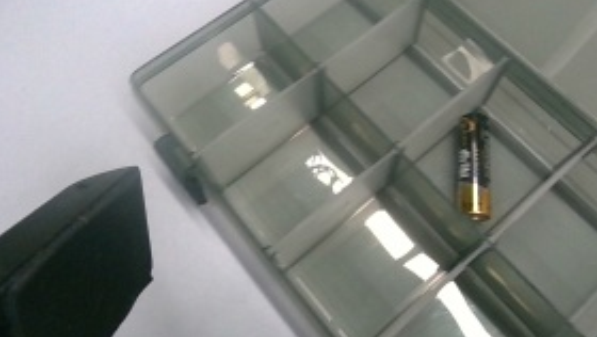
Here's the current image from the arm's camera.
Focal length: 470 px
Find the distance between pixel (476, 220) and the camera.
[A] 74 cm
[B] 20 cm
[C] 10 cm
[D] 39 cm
B

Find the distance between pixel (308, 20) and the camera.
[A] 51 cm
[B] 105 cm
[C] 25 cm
C

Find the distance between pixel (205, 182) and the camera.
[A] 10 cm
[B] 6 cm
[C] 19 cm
C

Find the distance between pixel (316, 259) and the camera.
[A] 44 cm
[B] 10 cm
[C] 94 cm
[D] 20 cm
D

